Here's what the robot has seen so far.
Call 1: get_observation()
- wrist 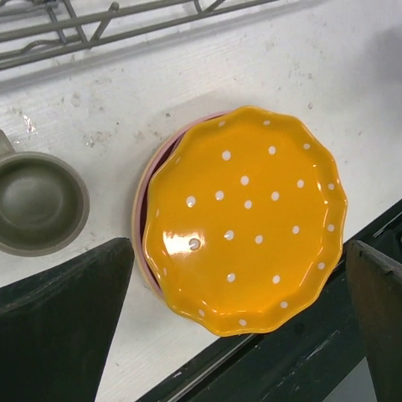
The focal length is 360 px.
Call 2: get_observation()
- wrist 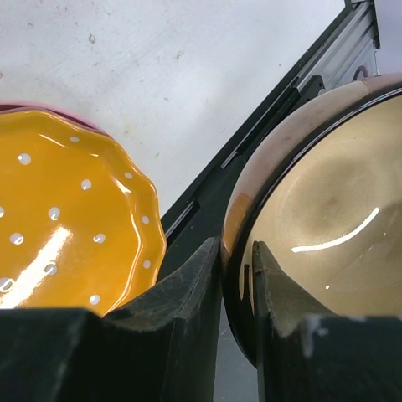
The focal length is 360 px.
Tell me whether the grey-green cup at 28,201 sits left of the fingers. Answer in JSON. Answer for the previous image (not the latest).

{"result": true}

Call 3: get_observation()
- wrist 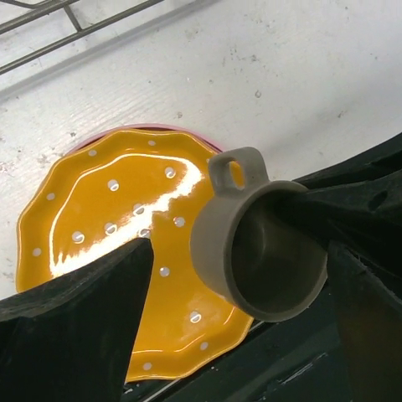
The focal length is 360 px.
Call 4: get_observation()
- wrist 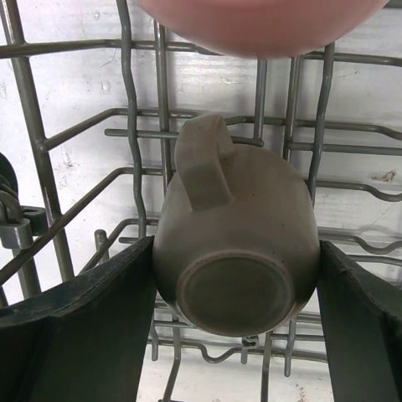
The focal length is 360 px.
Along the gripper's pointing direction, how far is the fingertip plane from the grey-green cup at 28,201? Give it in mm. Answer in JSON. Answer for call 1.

{"result_mm": 86}

